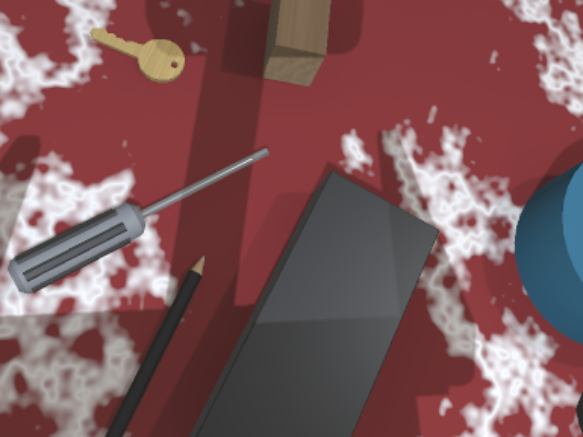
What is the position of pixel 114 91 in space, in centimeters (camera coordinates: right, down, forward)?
(-9.4, -6.7, 38.9)

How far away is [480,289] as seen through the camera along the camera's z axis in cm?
40.3

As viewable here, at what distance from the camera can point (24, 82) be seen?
14.93 inches

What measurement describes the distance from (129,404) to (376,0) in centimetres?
27.3

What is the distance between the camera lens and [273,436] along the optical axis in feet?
1.055

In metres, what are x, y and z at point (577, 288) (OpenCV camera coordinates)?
(0.143, 0.035, 0.368)

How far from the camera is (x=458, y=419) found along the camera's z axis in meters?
0.378

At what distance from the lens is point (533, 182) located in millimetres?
431

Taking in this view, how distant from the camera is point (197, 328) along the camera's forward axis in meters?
0.362

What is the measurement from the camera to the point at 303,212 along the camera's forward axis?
39.3 cm

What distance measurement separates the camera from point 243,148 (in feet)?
1.298
